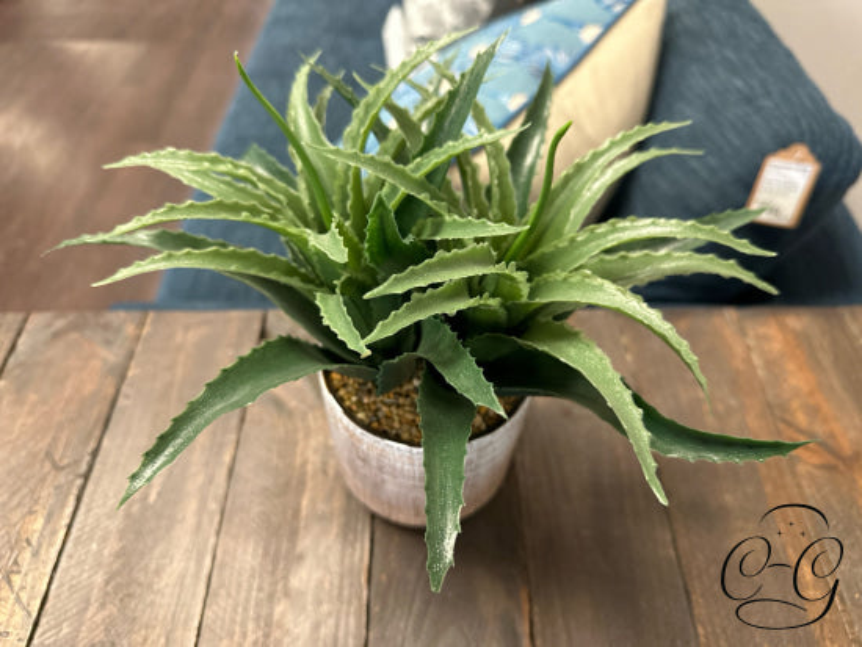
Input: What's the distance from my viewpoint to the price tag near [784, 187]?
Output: The distance between the lens and the price tag near [784, 187] is 95.3 centimeters.
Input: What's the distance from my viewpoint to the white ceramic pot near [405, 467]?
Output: The distance between the lens and the white ceramic pot near [405, 467] is 70.9 centimeters.
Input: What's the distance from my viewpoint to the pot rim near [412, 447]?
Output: The distance between the lens and the pot rim near [412, 447] is 69.4 centimeters.
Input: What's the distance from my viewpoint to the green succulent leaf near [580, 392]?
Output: The distance between the lens and the green succulent leaf near [580, 392] is 67.0 centimeters.
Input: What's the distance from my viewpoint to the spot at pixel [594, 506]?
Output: The distance between the lens and the spot at pixel [594, 506] is 78.6 centimeters.
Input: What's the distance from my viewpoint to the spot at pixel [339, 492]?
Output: The distance between the lens and the spot at pixel [339, 492] is 79.2 centimeters.
